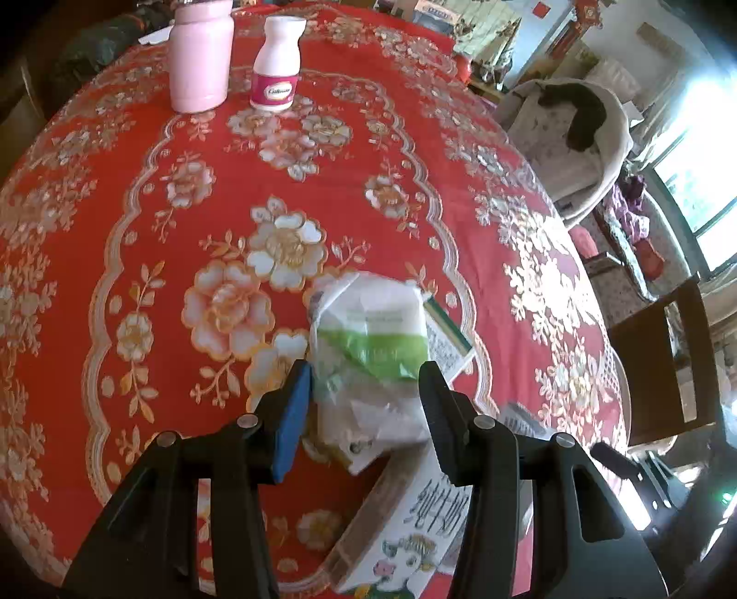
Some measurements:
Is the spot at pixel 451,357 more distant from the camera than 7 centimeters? yes
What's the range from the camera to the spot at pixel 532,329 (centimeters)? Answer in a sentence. Relative to the camera, the spot at pixel 532,329 sits at a depth of 23.2 centimeters.
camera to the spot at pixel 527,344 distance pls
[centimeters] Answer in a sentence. The spot at pixel 527,344 is at a depth of 22.2 centimeters.
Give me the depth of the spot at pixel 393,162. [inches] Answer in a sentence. The distance between the lens and the spot at pixel 393,162 is 10.4 inches.
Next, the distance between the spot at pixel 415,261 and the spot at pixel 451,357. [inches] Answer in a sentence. The real-world distance between the spot at pixel 415,261 and the spot at pixel 451,357 is approximately 3.4 inches.
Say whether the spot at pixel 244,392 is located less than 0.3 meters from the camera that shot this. yes
